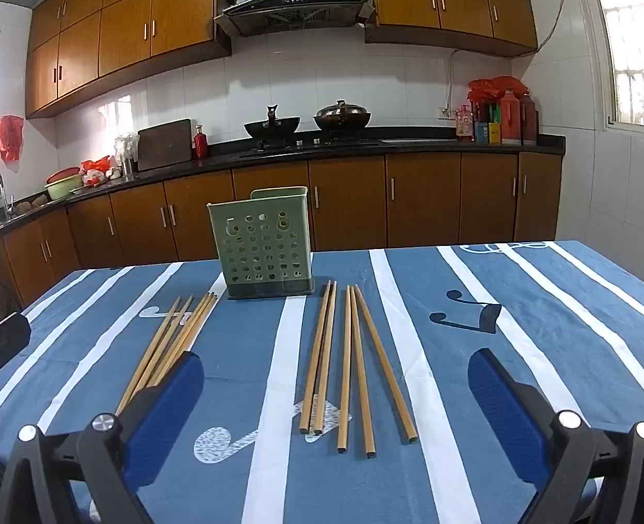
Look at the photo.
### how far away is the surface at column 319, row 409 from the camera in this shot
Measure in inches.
Approximately 9.9 inches

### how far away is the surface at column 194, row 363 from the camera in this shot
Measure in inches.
Approximately 4.1 inches

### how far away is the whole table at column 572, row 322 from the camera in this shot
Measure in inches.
Approximately 12.3 inches

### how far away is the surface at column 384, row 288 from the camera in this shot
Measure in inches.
Approximately 17.9 inches

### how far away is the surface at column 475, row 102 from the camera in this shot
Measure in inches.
Approximately 71.0 inches

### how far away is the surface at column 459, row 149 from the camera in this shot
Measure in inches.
Approximately 58.8 inches

